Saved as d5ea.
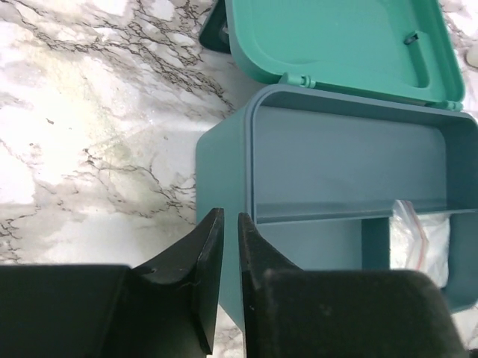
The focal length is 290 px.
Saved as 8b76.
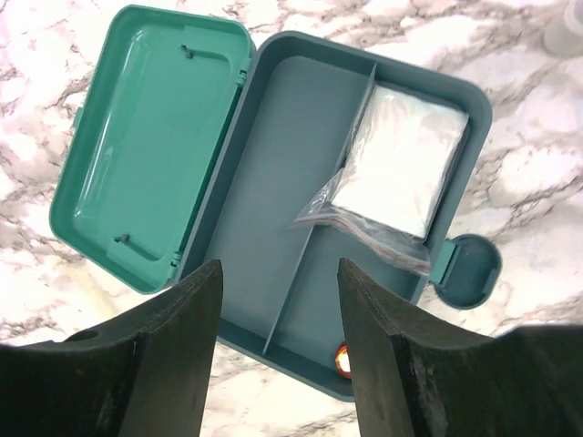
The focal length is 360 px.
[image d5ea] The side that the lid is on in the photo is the right.
